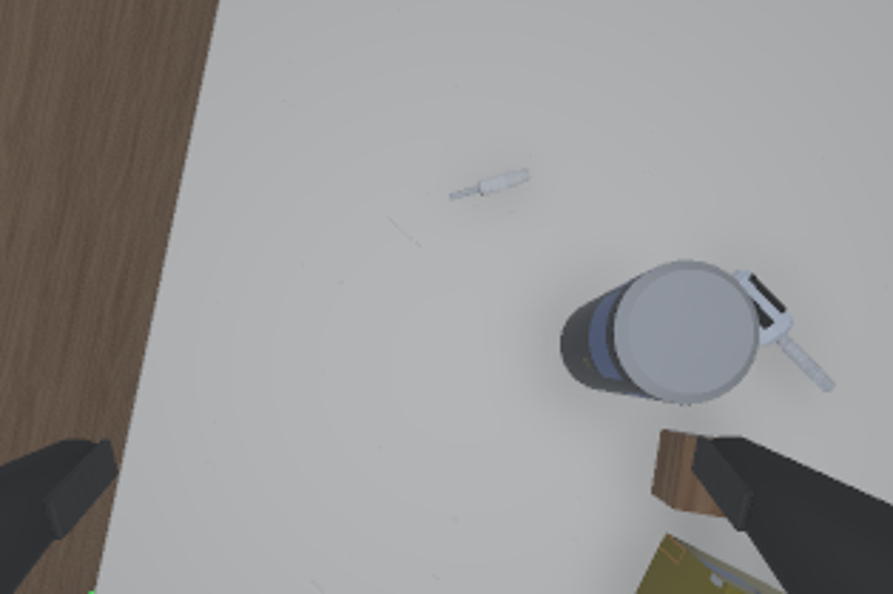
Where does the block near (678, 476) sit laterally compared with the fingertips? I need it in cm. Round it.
13 cm right

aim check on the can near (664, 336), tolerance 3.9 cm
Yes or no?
No

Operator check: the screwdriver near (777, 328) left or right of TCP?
Right

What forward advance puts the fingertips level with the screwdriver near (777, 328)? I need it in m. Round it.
0.21 m

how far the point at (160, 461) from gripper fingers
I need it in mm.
312 mm

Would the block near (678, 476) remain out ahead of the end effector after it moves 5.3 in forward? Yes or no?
Yes

